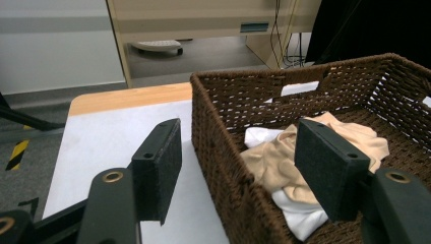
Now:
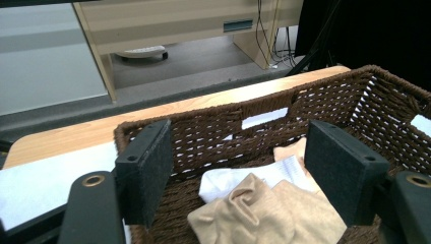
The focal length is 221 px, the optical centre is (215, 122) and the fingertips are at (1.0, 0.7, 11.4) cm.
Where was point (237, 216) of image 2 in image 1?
[284, 152]
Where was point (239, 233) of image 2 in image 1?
[286, 164]
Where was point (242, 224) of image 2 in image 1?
[288, 158]
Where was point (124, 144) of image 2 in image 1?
[202, 86]
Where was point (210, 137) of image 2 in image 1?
[256, 98]
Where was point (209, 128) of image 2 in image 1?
[256, 89]
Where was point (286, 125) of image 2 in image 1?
[315, 97]
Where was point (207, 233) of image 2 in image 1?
[256, 168]
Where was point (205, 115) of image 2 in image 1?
[257, 76]
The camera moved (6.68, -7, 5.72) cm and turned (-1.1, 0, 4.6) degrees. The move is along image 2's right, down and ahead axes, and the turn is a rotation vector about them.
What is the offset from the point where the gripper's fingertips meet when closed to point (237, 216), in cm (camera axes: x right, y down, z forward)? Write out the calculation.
Match in image 1: (284, 152)
Lens distortion: small
Corrected for the turn = (284, 152) rotated by (1.1, 0, -4.6) degrees = (286, 142)
Disparity in y = 142 - 216 = -74 px
Pixels from centre = 142 - 122 = 20 px
Depth = (focal length * move down - pixels from centre * move ahead) / disparity = (221 * (-7) - 20 * 5.72) / (-74) = (-1547 - 114.4) / (-74) = -1661.4 / (-74) = 22.5 cm
Right of the camera = (x - centre x) * depth / focal length = (237 - 215) * 22.5 / 221 = 2.2 cm
Down from the camera = (y - centre y) * depth / focal length = (216 - 122) * 22.5 / 221 = 9.6 cm
Offset = (right, down, depth) - fingertips = (2.2, 9.6, 22.5) - (1.0, 0.7, 11.4) = (1.2, 8.9, 11.1) cm
Would the fingertips close on that exact spot? no
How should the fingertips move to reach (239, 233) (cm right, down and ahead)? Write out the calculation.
Match in image 1: (286, 164)
Lens distortion: small
Corrected for the turn = (286, 164) rotated by (1.1, 0, -4.6) degrees = (289, 154)
Disparity in y = 154 - 233 = -79 px
Pixels from centre = 154 - 122 = 32 px
Depth = (focal length * move down - pixels from centre * move ahead) / disparity = (221 * (-7) - 32 * 5.72) / (-79) = (-1547 - 183.04) / (-79) = -1730.04 / (-79) = 21.9 cm
Right of the camera = (x - centre x) * depth / focal length = (239 - 215) * 21.9 / 221 = 2.4 cm
Down from the camera = (y - centre y) * depth / focal length = (233 - 122) * 21.9 / 221 = 11.0 cm
Offset = (right, down, depth) - fingertips = (2.4, 11.0, 21.9) - (1.0, 0.7, 11.4) = (1.4, 10.3, 10.5) cm
Would the fingertips close on that exact spot? no
